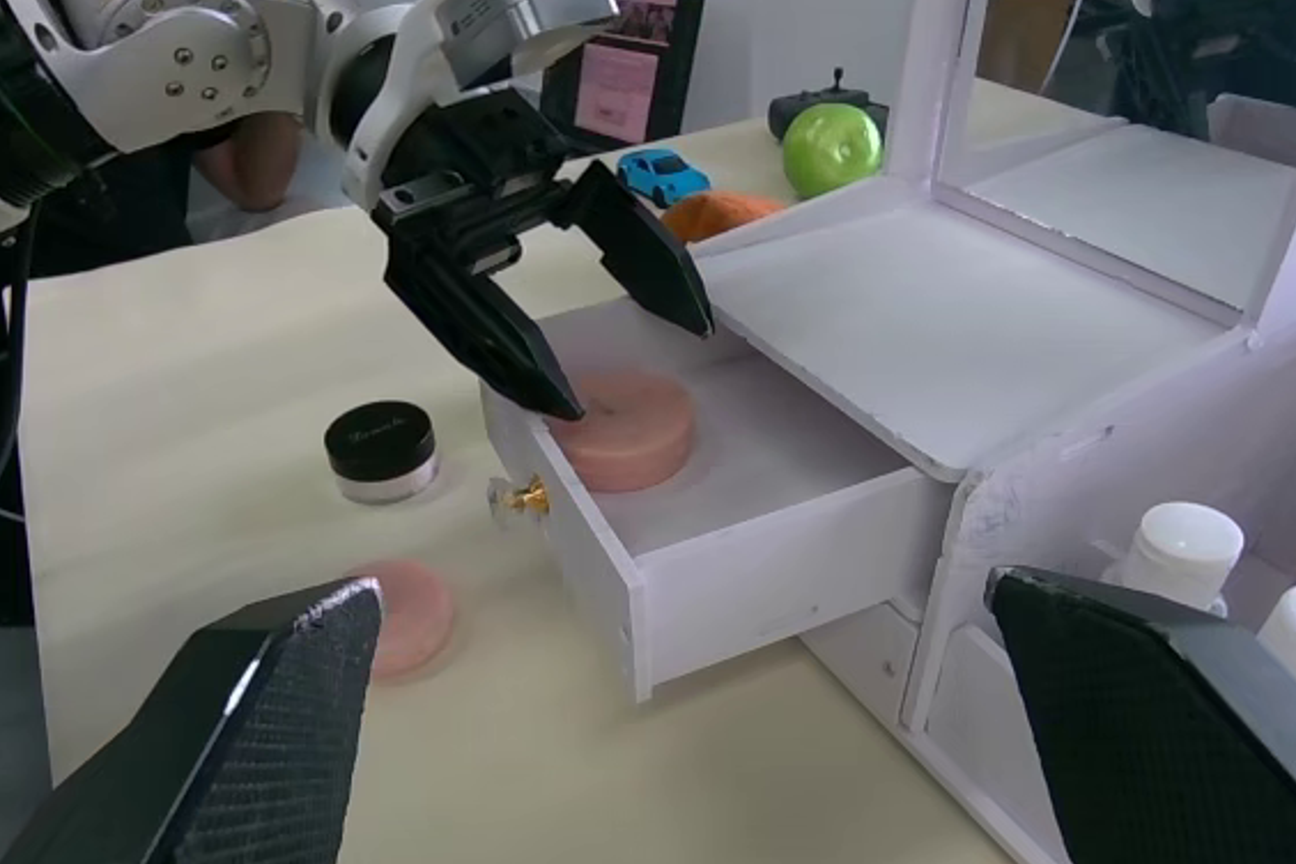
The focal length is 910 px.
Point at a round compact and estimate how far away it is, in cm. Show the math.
Pixel: (382, 442)
Endpoints: (332, 465), (432, 440)
Size in the image = sqrt((432 - 332)^2 + (465 - 440)^2) = 103 px
True size: about 4.9 cm
Depth = focal length * true size / size in the image = 910 * 4.9 / 103 = 43.3 cm
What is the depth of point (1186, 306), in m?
0.29
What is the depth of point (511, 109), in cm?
29.3
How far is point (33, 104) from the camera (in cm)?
28.0
